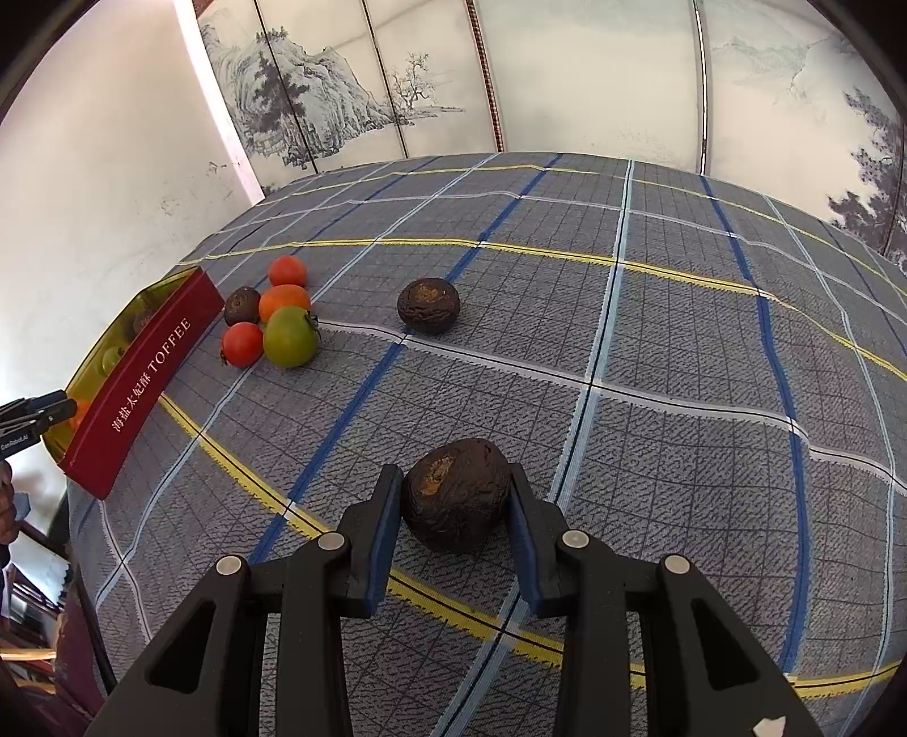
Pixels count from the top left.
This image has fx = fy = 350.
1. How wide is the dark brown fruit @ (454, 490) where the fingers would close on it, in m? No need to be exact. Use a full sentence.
The real width of the dark brown fruit @ (454, 490) is roughly 0.04 m.
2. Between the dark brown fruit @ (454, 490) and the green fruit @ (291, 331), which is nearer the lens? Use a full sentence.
Measured from the camera, the closer of the green fruit @ (291, 331) and the dark brown fruit @ (454, 490) is the dark brown fruit.
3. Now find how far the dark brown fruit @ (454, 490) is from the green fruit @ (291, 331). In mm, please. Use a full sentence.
The 3D distance between the green fruit @ (291, 331) and the dark brown fruit @ (454, 490) comes to 136 mm.
